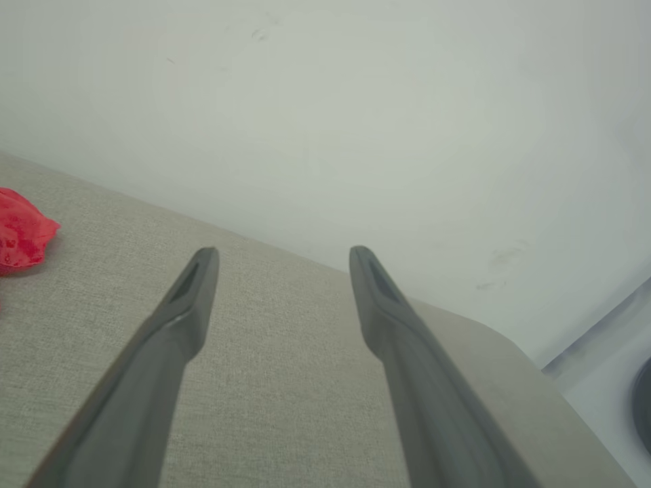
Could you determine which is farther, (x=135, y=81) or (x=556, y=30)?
(x=556, y=30)

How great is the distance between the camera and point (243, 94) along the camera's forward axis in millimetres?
516

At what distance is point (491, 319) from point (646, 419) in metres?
0.506

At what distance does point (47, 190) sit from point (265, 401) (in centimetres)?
32.0

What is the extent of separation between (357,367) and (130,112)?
1.628 ft

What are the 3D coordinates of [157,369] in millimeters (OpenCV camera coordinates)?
(-35, 26, 67)

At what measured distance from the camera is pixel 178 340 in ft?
0.251

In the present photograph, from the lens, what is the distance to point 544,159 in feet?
2.378

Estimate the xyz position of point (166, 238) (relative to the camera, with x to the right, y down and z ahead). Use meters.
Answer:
(-0.182, -0.006, 0.366)

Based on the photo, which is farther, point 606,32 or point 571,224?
point 571,224

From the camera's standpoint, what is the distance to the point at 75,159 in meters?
0.502

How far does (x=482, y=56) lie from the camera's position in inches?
22.88

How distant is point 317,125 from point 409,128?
17.3cm

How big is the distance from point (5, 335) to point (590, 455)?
0.690m

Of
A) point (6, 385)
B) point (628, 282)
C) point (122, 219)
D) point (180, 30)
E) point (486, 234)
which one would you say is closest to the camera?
point (6, 385)

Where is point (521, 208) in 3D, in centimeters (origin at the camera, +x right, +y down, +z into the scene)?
(43.7, -8.1, 77.7)

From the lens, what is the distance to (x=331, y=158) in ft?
1.997

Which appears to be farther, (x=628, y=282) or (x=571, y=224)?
(x=628, y=282)

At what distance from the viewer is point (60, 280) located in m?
0.243

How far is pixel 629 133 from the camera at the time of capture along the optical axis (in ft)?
2.429

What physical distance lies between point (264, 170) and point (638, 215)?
955 mm

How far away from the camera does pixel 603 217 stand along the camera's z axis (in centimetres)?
85.4

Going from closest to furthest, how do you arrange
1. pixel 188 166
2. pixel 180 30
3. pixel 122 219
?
pixel 122 219
pixel 180 30
pixel 188 166
